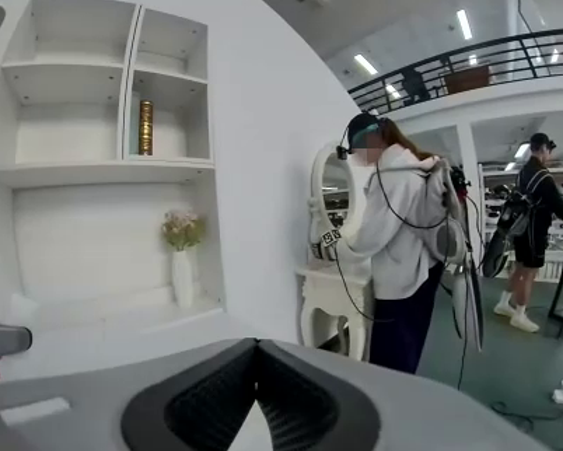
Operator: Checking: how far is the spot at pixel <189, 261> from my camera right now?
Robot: Close to 791 millimeters.
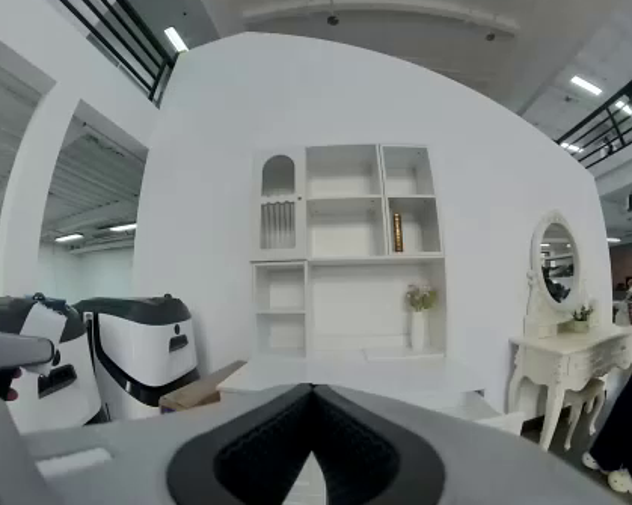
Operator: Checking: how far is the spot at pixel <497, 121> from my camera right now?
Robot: Close to 1459 millimeters.
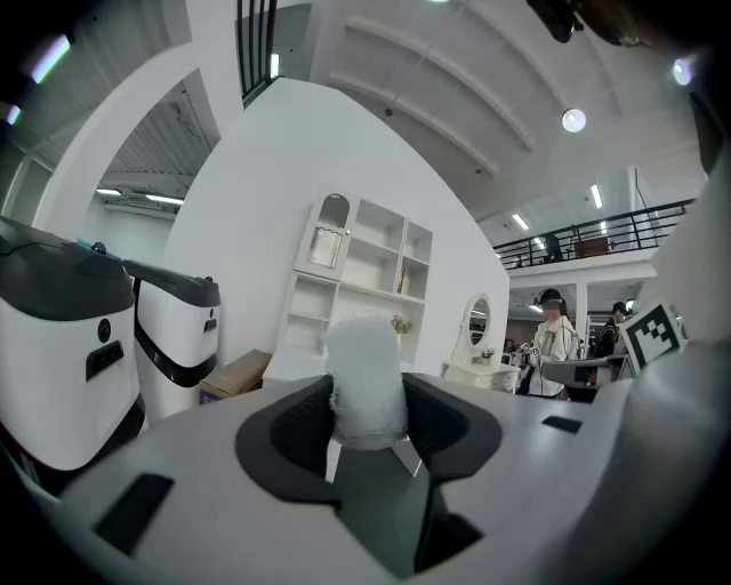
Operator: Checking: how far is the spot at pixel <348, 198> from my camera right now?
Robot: Close to 1115 millimeters.
